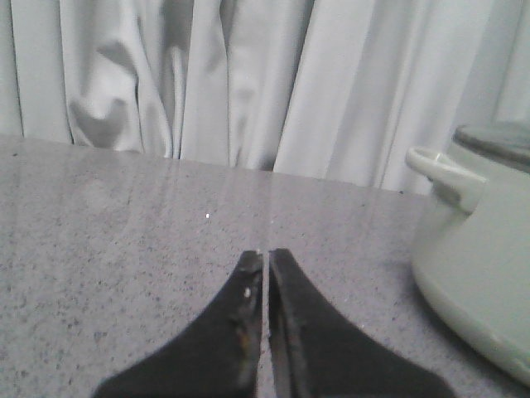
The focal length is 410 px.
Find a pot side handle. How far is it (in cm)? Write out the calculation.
Pixel: (435, 165)
Endpoints: (406, 154), (480, 198)
Size in pixels = sqrt((480 - 406)**2 + (198 - 154)**2) = 86 px
Real size ~ 5.9 cm
Depth = focal length * real size / size in pixels = 410 * 5.9 / 86 = 28.1 cm
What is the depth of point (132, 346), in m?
0.251
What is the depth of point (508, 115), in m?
0.663
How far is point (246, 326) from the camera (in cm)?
7.7
